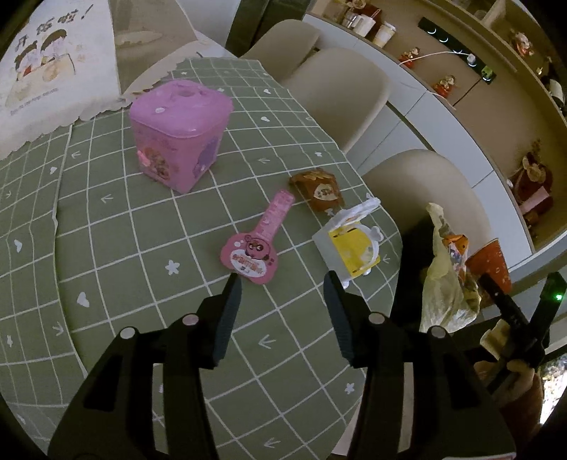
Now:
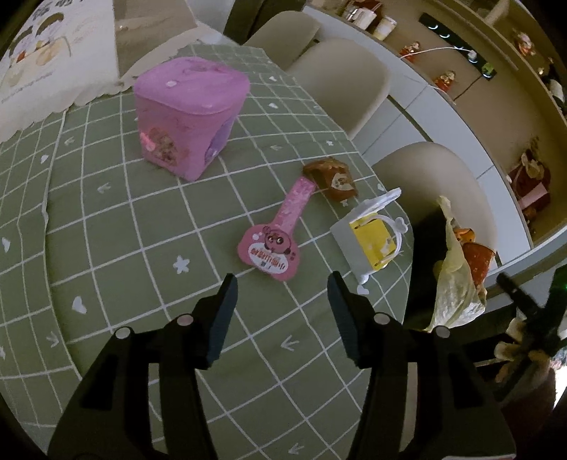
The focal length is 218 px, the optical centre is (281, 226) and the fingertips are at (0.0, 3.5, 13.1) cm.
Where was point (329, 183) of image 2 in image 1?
[312, 194]
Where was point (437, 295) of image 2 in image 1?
[424, 302]
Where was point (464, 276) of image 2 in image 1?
[450, 282]
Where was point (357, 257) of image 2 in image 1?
[336, 264]
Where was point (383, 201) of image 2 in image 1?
[360, 211]
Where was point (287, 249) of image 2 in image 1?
[266, 255]
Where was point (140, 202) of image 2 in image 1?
[138, 212]
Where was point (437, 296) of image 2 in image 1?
[423, 303]
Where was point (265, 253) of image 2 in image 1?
[245, 259]
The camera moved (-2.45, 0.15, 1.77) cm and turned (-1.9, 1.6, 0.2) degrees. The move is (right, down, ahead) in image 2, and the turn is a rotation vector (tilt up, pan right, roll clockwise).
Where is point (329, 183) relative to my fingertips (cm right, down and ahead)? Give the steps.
Match in image 1: (312, 194)
Lens distortion: too large to triangulate
Estimated depth ≈ 23.1 cm
Right of the camera ≈ 5.3 cm
Down from the camera ≈ -4.7 cm
From the fingertips = (right, down, depth) − fingertips = (5.3, -4.7, 23.1) − (0.0, 3.5, 13.1) = (5.3, -8.2, 10.0) cm
If I closed now, would that point be between the fingertips? no
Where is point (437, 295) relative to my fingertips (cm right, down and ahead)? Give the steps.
Match in image 1: (424, 302)
Lens distortion: too large to triangulate
Estimated depth ≈ 22.6 cm
Right of the camera ≈ 21.0 cm
Down from the camera ≈ 9.4 cm
From the fingertips = (right, down, depth) − fingertips = (21.0, 9.4, 22.6) − (0.0, 3.5, 13.1) = (21.0, 5.9, 9.5) cm
If I closed now, would that point be between the fingertips? no
